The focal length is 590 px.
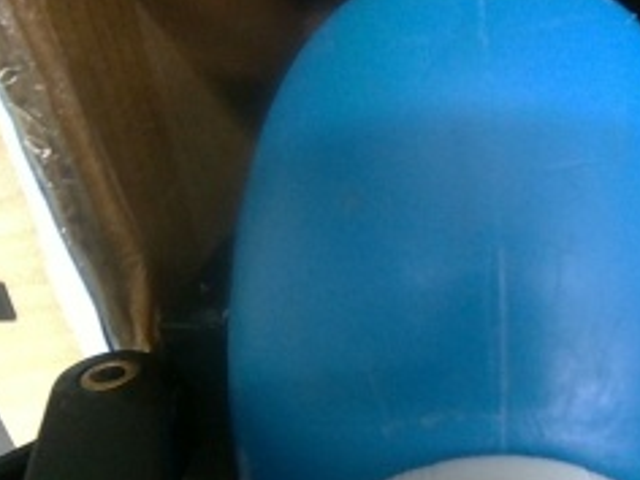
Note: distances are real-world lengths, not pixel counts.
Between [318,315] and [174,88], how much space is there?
4.1 centimetres

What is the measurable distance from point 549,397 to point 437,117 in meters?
0.032

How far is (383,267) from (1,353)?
12.62 inches

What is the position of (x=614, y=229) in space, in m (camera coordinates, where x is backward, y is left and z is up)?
(-0.060, -0.032, 0.001)

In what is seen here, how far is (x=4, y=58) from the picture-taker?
0.065 meters

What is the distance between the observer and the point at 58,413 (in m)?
0.069

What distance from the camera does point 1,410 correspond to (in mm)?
346

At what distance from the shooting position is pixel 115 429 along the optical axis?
0.216 feet

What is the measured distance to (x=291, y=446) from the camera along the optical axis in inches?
2.63

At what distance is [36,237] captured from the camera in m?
0.291

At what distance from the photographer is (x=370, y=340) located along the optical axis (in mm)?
63

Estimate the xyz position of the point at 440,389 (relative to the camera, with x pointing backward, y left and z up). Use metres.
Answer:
(-0.061, -0.013, -0.016)

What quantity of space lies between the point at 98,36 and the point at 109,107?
1.4cm

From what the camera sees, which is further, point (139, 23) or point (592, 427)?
point (139, 23)

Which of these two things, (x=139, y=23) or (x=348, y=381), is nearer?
(x=348, y=381)

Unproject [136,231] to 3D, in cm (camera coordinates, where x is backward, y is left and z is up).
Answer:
(-6.9, 2.0, 0.1)

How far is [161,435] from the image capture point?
0.065m

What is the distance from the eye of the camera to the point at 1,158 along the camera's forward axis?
27.6 cm

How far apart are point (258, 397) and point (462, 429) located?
2.4 centimetres

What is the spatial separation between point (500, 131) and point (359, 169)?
1.6 centimetres
